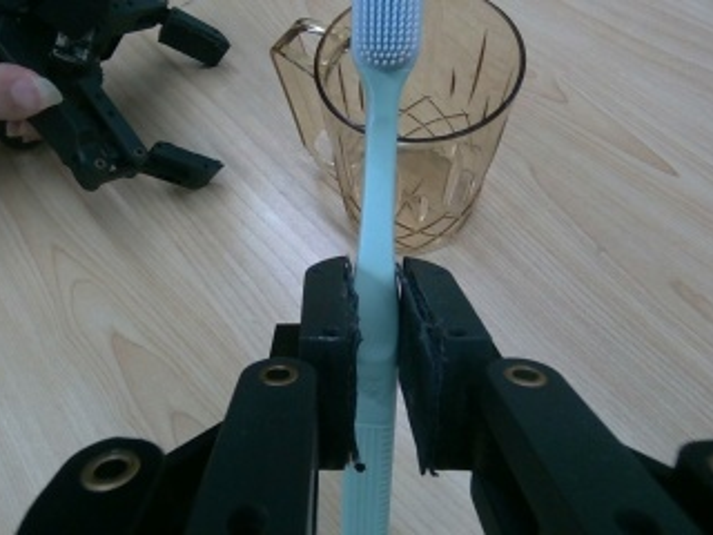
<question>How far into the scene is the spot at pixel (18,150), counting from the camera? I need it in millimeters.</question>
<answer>Approximately 304 millimeters.</answer>
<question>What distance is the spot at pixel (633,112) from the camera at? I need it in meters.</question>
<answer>Approximately 0.28 meters.</answer>
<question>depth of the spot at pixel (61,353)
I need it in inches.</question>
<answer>Approximately 10 inches.</answer>
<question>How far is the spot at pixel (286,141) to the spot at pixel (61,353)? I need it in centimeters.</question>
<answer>Approximately 17 centimeters.</answer>
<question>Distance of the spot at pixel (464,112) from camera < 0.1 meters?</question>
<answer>No.</answer>
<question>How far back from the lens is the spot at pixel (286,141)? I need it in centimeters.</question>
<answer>Approximately 30 centimeters.</answer>
